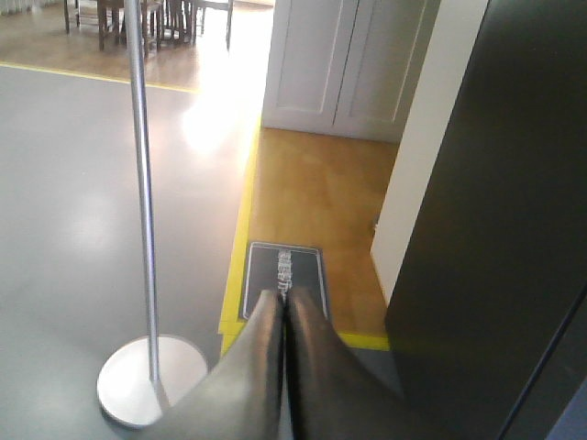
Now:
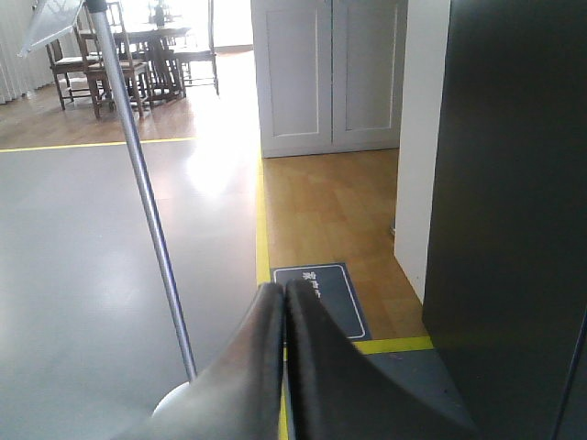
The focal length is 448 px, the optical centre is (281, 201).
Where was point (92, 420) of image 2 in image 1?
[45, 357]
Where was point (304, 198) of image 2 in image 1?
[294, 176]
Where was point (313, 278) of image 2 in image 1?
[288, 257]
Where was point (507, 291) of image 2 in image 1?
[474, 316]
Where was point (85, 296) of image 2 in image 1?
[58, 232]
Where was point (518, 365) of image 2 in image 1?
[468, 387]
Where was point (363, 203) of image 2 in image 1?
[351, 192]
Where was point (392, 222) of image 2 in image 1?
[375, 218]
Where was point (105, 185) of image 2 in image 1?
[96, 122]
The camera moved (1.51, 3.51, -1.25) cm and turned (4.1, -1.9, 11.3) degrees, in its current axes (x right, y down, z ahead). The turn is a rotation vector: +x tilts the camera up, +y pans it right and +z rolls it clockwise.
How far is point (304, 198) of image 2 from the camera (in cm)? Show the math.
Match in image 1: (294, 176)
Lens distortion: small
Corrected for the turn = (294, 176) rotated by (-4.1, 1.9, -11.3) degrees = (307, 204)
Shift in y = 204 − 198 = 6 px, too small to triangulate
Depth by eye ≈ 238.7 cm
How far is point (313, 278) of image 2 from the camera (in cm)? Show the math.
Match in image 1: (288, 257)
Lens distortion: small
Corrected for the turn = (288, 257) rotated by (-4.1, 1.9, -11.3) degrees = (317, 286)
Shift in y = 286 − 278 = 8 px, too small to triangulate
Depth by eye ≈ 174.8 cm
